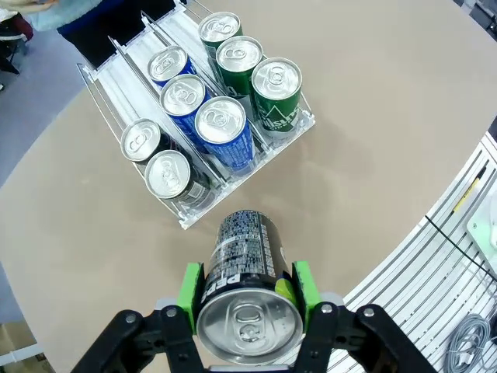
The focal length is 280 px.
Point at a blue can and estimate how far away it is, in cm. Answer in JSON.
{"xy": [172, 62], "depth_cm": 29.3}
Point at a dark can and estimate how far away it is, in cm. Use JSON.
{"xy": [173, 179], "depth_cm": 28.4}
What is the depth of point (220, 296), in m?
0.109
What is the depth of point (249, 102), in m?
0.341
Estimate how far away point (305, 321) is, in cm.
10.7
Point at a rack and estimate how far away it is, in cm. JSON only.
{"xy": [121, 88], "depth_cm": 45.8}
